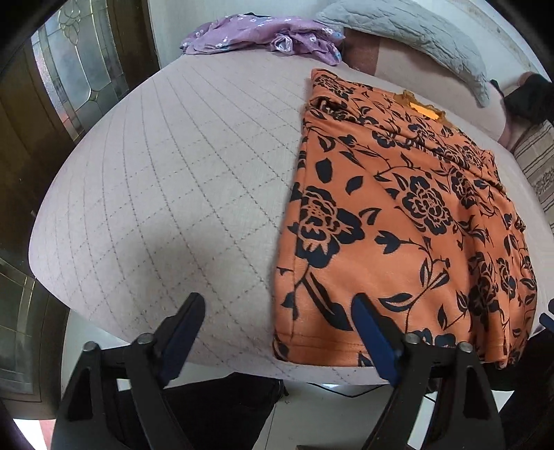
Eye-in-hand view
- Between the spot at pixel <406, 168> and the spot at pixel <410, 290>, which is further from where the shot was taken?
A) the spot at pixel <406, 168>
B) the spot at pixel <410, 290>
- A) the spot at pixel <406, 168>
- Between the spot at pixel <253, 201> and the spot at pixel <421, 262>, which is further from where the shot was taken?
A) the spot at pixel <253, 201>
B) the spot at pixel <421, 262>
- A) the spot at pixel <253, 201>
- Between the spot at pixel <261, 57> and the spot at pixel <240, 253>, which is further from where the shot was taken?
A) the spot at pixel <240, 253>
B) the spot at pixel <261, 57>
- B) the spot at pixel <261, 57>
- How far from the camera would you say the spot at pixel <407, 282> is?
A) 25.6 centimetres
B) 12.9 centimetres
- B) 12.9 centimetres
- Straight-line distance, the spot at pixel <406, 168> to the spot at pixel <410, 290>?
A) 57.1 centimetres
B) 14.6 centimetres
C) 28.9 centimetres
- B) 14.6 centimetres
